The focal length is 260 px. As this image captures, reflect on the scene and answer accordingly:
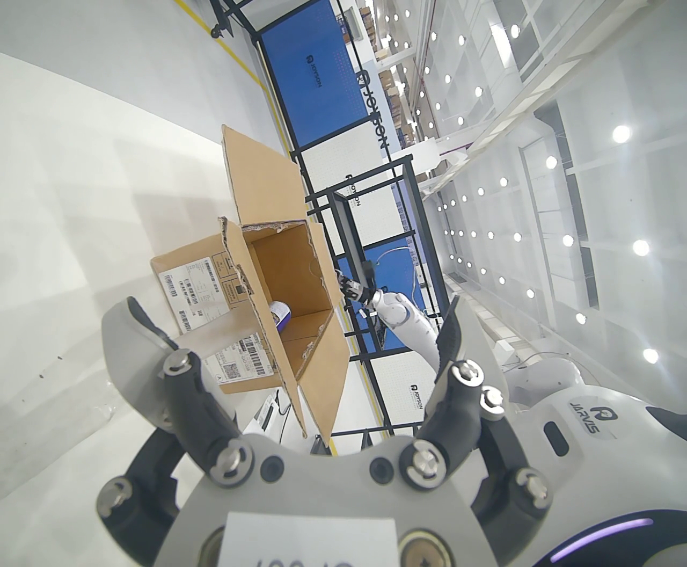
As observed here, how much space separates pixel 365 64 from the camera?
3.046m

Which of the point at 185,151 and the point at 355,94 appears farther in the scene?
the point at 355,94

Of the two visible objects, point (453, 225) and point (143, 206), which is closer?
point (143, 206)

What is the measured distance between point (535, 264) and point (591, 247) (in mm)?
1019

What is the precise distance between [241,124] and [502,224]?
201.33 inches

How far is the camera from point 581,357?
4.000 metres

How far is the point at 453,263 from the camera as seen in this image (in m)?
6.238

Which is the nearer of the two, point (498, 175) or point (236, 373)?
point (236, 373)

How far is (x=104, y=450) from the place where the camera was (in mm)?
252

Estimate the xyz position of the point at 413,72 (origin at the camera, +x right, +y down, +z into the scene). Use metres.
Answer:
(1.656, -4.190, 4.783)

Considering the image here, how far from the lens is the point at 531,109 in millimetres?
3601

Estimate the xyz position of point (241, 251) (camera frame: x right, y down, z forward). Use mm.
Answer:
(-83, -35, 245)

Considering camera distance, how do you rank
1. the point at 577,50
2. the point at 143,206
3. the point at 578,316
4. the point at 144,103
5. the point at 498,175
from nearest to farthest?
the point at 143,206
the point at 144,103
the point at 577,50
the point at 578,316
the point at 498,175

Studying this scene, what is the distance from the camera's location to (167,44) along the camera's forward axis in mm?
1514

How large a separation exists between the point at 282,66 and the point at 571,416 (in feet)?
13.318

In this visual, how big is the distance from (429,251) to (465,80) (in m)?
5.038

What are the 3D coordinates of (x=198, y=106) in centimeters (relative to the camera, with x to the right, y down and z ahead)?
(-88.8, -124.9, 169.8)

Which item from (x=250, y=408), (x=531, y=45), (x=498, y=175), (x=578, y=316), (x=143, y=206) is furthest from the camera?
(x=498, y=175)

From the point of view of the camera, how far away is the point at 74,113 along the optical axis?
0.304 metres

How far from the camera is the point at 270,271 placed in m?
0.663

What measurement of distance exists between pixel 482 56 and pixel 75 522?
18.719 ft

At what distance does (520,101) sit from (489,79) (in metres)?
0.675

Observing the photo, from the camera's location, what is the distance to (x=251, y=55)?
9.349ft
